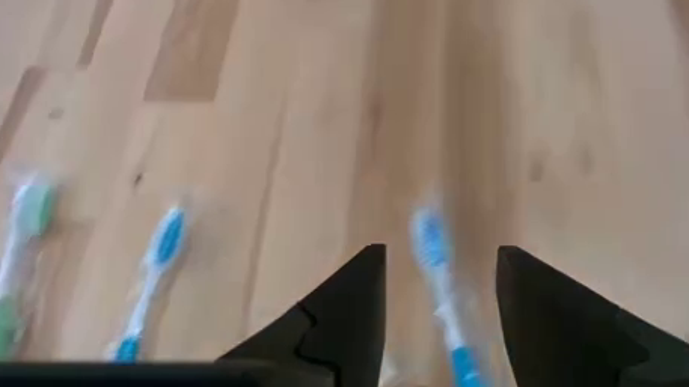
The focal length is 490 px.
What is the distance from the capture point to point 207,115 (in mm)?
289

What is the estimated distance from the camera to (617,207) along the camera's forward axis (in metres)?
0.224

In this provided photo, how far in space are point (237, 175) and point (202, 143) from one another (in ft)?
0.101

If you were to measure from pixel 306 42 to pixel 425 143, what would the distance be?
0.100 metres

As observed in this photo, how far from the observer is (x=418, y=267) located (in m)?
0.233

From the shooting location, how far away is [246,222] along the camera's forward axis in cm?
25.9

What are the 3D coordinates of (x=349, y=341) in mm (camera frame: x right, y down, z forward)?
(1, 20, 66)

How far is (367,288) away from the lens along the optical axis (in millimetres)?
81

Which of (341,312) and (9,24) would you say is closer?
(341,312)

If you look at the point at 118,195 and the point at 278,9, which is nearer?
the point at 118,195

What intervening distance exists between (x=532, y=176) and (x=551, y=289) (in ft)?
0.576

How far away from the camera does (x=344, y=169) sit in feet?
0.853

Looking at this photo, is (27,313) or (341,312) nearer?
(341,312)

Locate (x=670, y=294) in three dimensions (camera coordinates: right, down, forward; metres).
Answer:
(0.147, 0.046, 0.206)

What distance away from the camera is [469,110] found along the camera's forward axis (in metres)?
0.259

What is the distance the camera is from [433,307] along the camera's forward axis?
8.86 inches

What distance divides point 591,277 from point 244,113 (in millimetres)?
203

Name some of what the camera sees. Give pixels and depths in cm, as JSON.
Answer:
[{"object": "blue toothbrush", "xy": [450, 323], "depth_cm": 21.9}]
